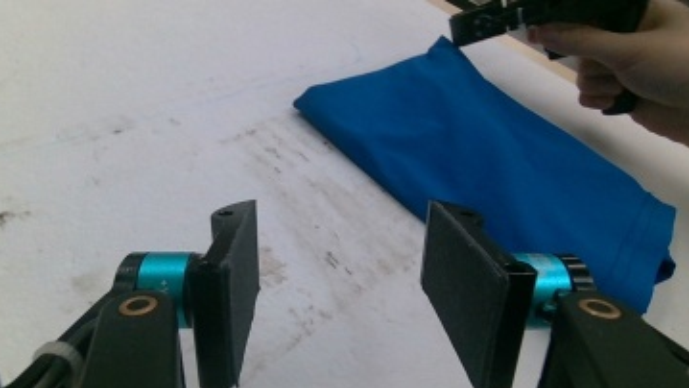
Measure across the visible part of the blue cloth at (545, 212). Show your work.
Actual size ~ 22.5 cm
Edges: (362, 76), (651, 291)
Size in the image = sqrt((651 - 362)**2 + (291 - 76)**2) = 360 px
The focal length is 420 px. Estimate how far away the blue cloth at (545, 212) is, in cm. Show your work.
Distance from the camera = focal length * actual size / size in the image = 420 * 22.5 / 360 = 26.2 cm
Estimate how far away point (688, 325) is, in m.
0.225
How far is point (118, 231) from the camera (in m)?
0.187
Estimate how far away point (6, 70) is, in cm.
24.7
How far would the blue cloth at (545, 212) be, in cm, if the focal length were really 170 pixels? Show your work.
Distance from the camera = focal length * actual size / size in the image = 170 * 22.5 / 360 = 10.6 cm
